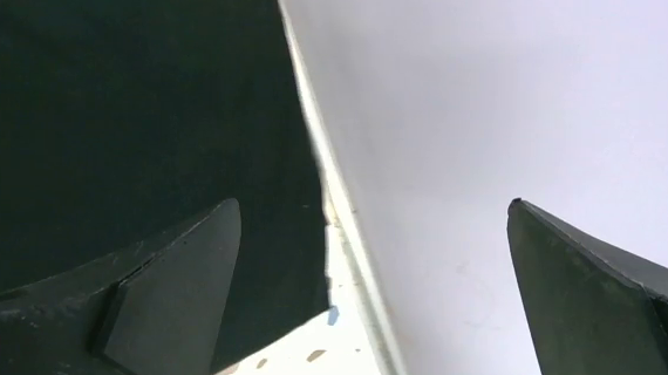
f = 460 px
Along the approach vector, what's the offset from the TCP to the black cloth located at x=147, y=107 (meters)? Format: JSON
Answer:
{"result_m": 0.086}
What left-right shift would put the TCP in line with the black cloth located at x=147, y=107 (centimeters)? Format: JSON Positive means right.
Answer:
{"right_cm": -11.6}
